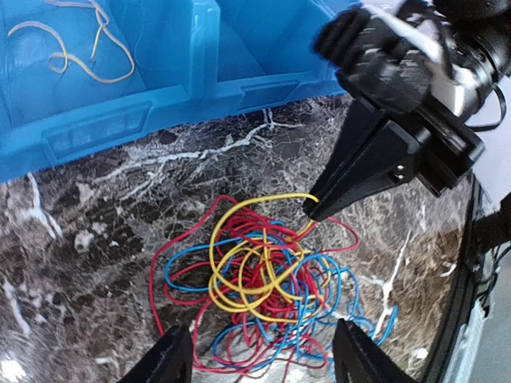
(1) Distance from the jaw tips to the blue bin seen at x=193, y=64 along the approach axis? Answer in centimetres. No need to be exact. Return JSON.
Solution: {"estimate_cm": 13}
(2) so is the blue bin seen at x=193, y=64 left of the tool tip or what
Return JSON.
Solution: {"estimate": true}
